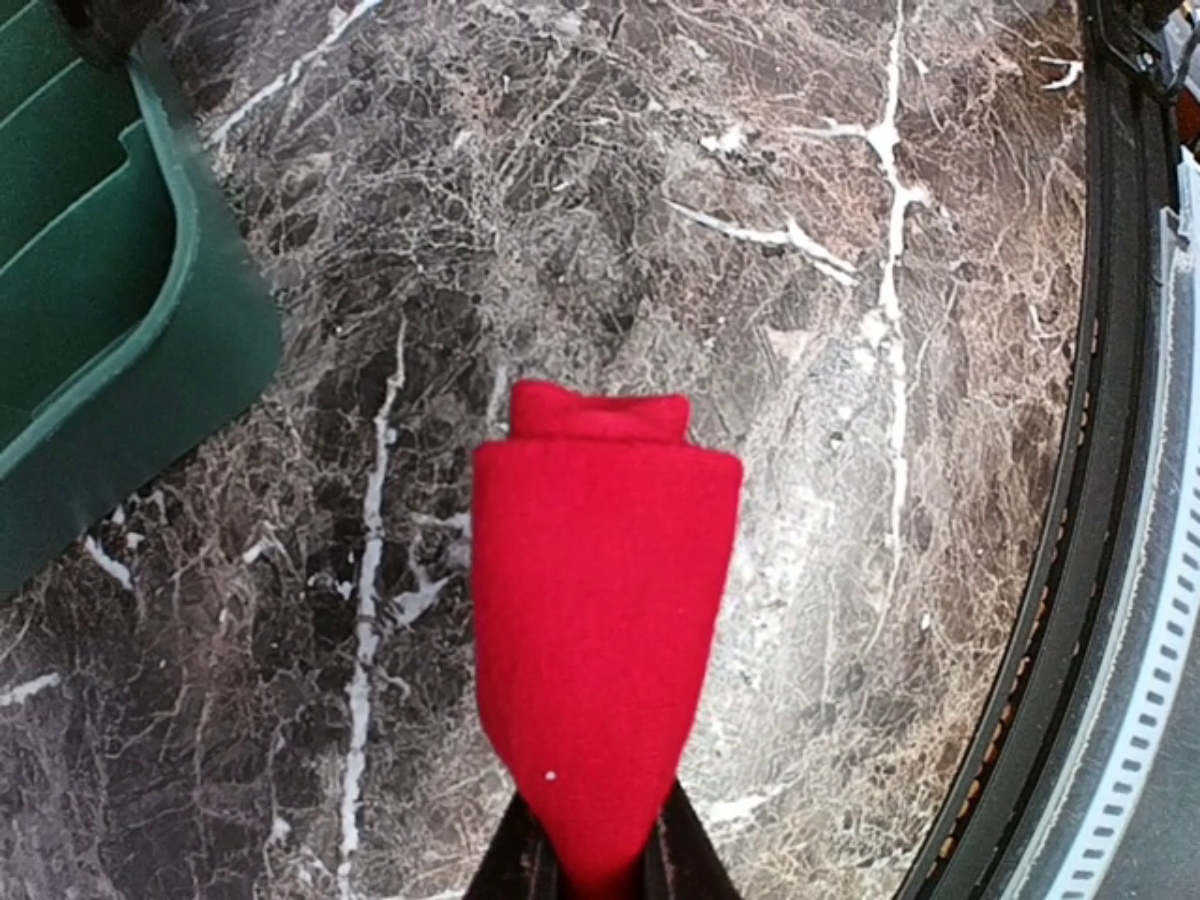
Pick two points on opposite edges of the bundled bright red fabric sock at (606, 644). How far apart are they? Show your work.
Physical span ≈ 3.0 cm
Edge pixels: (476, 632), (708, 655)
Span in the image = √((708 − 476)² + (655 − 632)²) = 233 px
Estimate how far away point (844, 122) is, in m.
0.22
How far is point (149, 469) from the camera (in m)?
0.17
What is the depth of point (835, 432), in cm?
20.2
